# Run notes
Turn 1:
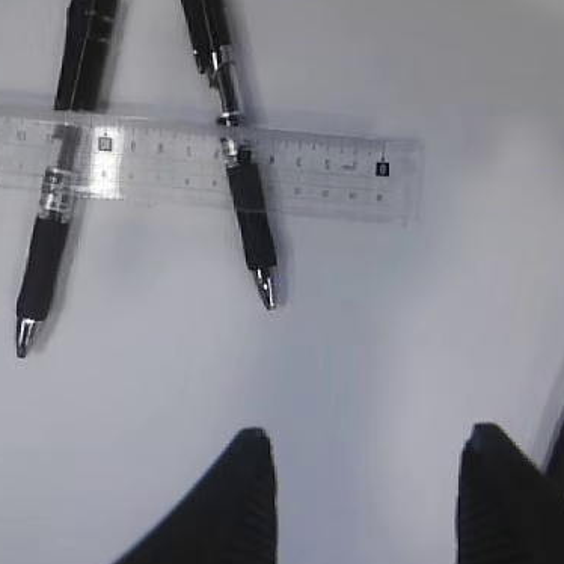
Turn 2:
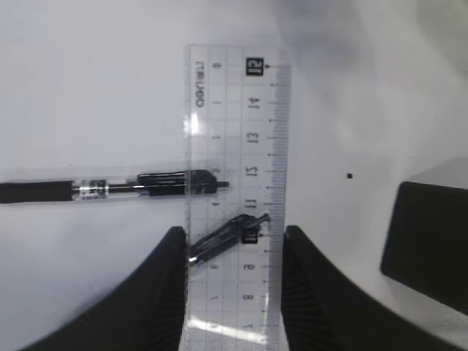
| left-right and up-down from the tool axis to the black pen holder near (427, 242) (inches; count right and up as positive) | (5, -3) |
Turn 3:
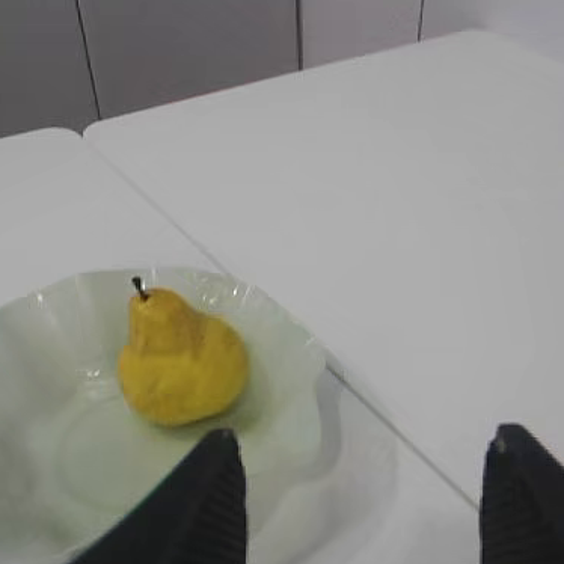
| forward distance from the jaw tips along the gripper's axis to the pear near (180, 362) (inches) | 11 |
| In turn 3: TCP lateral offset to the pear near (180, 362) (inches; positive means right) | -4 |
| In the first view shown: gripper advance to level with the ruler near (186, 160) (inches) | 7 |
